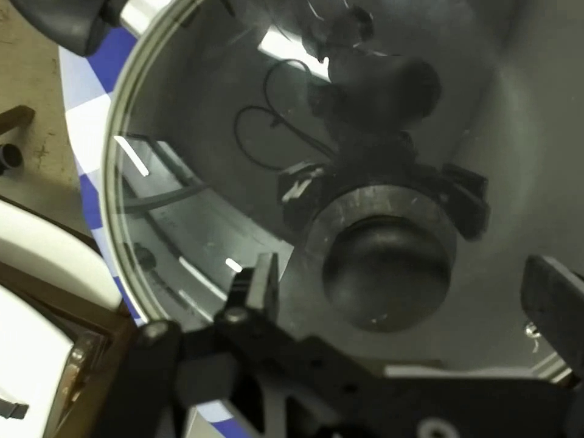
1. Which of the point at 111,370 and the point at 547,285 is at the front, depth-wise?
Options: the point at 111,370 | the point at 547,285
the point at 547,285
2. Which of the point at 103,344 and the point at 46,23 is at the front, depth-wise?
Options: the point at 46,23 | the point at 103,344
the point at 46,23
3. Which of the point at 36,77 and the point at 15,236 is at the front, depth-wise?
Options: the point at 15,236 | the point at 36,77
the point at 15,236
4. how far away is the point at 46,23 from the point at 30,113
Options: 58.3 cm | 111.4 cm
111.4 cm
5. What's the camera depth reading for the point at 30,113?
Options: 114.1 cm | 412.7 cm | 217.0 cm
114.1 cm
